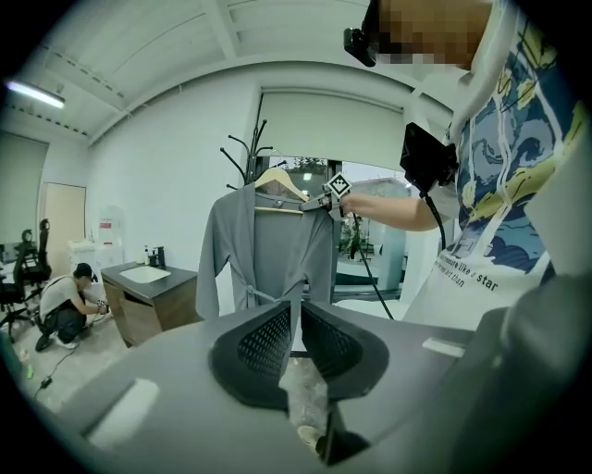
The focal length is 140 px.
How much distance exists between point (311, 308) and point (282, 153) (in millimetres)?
1229

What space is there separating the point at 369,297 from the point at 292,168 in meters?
1.449

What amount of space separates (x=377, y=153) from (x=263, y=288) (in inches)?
54.27

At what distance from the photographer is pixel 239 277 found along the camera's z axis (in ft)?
1.572

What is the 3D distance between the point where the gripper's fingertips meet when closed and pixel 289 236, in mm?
416

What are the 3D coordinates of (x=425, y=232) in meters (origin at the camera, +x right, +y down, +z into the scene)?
(1.087, -0.022, 0.932)

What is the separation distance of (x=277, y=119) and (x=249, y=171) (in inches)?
30.64

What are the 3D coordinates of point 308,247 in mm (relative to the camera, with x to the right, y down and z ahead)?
(46, 45, 515)

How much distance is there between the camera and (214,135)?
0.911 meters

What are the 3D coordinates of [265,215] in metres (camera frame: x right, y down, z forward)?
(-0.111, -0.075, 0.507)

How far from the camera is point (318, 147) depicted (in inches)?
41.55

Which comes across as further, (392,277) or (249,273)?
(392,277)

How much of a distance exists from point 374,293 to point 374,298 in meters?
0.086

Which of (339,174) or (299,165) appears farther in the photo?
(299,165)

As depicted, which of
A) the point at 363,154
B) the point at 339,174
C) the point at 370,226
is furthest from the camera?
the point at 370,226

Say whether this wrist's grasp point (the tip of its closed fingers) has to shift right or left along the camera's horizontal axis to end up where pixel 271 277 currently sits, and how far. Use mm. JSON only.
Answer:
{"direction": "left", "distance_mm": 103}

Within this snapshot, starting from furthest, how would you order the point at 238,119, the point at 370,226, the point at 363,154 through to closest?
the point at 370,226 → the point at 363,154 → the point at 238,119

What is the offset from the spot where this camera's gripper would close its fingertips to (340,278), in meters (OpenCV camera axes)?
(0.455, 0.388, 1.262)

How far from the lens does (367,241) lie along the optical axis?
1.333m

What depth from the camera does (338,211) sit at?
19.02 inches

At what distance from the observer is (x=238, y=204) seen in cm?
48.1

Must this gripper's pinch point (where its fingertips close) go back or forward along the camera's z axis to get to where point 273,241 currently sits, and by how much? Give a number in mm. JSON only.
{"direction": "forward", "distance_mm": 408}

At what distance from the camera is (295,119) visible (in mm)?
1041

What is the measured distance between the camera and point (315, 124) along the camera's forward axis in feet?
3.407

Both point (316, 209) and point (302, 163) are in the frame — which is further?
point (302, 163)

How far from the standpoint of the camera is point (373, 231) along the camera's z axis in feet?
4.329

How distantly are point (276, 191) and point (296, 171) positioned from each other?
806mm
